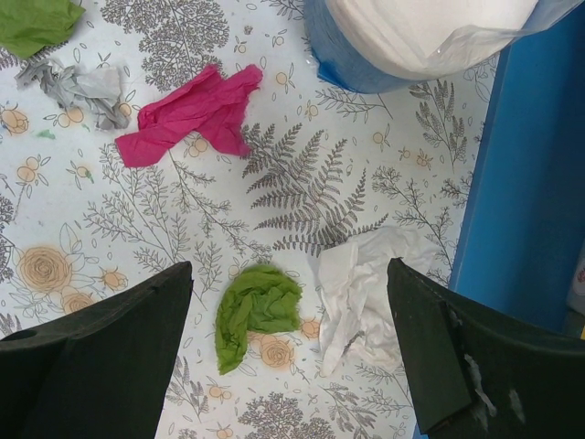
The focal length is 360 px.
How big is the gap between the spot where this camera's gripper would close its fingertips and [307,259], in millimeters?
157

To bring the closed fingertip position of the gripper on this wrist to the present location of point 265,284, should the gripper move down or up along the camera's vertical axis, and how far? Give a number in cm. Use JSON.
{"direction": "down", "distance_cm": 3.2}

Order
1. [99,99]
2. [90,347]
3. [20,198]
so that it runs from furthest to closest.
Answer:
[20,198] > [99,99] > [90,347]

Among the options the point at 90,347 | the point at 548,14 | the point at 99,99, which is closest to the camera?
the point at 90,347

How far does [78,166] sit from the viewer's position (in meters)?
0.274

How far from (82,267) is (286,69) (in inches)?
8.94

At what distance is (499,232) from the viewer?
30.3cm

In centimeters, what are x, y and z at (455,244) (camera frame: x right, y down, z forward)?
(14.2, 1.8, 31.3)

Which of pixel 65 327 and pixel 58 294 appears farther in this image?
pixel 58 294

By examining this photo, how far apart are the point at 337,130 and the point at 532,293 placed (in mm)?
226

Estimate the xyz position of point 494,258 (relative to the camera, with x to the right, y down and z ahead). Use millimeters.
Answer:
(174, 30, 308)

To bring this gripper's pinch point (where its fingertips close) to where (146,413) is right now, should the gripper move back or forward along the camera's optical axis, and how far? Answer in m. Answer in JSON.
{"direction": "back", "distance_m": 0.046}

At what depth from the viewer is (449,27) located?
174mm

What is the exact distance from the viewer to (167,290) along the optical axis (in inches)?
4.72

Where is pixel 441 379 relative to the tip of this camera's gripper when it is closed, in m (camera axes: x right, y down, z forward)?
(0.041, 0.022, -0.054)

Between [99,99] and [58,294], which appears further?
[58,294]

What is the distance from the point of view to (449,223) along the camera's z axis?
0.308 meters

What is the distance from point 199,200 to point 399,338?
0.662 feet

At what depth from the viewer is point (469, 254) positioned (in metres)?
0.306

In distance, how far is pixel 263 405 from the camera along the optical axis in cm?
33.5

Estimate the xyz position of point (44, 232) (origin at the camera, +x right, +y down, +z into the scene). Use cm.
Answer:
(-19.8, 0.7, 28.3)

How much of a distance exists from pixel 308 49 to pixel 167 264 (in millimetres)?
203

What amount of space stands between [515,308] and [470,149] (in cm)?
14.9

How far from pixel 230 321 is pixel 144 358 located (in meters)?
0.203

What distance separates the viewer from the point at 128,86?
26.4cm

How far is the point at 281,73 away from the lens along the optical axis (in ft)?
0.886

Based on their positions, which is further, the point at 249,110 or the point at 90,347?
the point at 249,110
